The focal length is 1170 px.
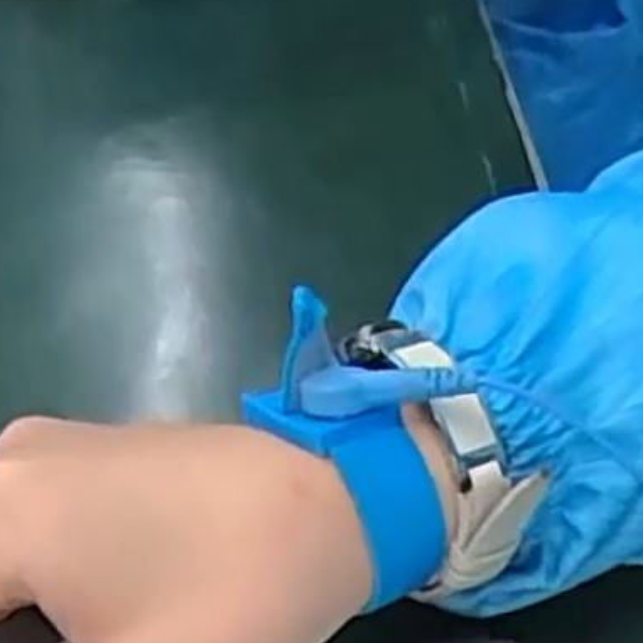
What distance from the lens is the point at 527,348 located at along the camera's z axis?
26.4cm

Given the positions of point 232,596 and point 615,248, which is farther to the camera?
point 615,248

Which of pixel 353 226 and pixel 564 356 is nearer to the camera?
pixel 564 356

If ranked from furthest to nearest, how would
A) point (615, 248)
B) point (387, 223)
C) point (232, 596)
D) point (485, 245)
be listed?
point (387, 223)
point (485, 245)
point (615, 248)
point (232, 596)

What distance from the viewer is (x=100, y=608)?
0.755 ft

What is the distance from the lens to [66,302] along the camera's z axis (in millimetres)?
565

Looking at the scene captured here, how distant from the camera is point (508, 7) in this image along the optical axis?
715mm

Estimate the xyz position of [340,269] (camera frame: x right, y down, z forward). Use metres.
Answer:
(0.007, -0.018, 0.427)

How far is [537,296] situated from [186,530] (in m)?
0.10

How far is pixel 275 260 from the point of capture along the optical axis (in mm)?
422

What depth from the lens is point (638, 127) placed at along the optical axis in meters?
0.73

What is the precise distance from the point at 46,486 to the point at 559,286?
4.96 inches

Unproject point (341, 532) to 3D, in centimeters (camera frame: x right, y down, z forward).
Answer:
(0.4, 4.5, 24.3)

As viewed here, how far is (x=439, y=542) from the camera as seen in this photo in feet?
0.82

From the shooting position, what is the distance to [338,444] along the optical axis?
0.801 ft

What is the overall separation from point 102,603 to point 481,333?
111 millimetres

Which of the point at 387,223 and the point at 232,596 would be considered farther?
the point at 387,223

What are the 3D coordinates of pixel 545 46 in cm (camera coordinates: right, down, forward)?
(12.6, -15.4, 68.0)

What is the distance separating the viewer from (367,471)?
0.807 ft

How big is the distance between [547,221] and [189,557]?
124mm

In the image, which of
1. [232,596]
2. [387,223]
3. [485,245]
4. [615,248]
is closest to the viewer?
[232,596]

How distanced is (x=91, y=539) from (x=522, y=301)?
117mm

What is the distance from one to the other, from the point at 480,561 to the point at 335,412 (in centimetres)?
4.5
